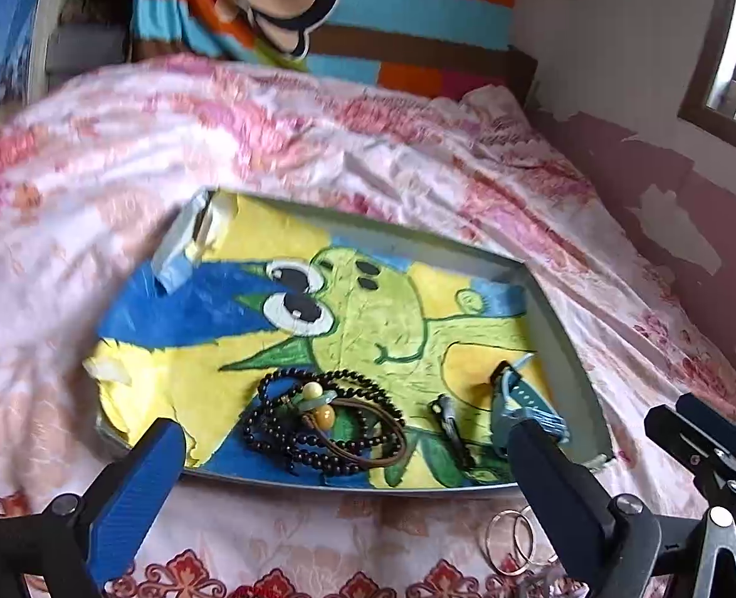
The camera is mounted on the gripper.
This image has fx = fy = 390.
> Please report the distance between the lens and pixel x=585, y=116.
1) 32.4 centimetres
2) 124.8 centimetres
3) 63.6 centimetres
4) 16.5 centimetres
2
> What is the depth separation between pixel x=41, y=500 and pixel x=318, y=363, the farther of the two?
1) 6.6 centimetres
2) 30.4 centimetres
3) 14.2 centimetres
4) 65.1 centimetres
3
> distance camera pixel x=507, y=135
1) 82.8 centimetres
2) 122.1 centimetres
2
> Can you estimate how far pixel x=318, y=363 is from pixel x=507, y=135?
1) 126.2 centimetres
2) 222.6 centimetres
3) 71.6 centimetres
1
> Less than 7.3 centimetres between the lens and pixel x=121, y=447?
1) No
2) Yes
1
